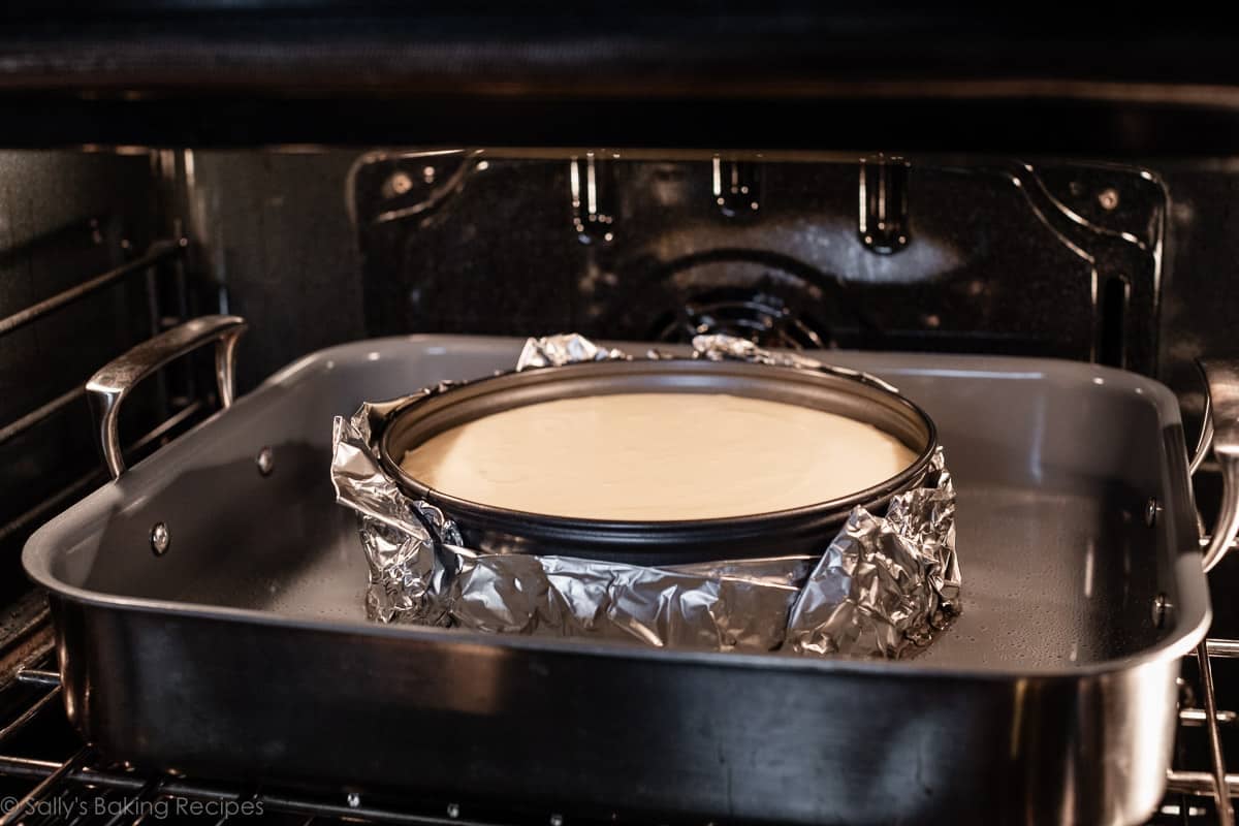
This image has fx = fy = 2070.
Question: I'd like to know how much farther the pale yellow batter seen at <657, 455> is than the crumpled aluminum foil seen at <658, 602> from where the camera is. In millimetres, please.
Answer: roughly 134mm

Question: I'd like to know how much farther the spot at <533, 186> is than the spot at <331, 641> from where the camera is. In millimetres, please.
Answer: roughly 325mm

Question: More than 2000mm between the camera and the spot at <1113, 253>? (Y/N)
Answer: N

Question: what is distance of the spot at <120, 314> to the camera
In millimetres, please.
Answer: roughly 1064mm

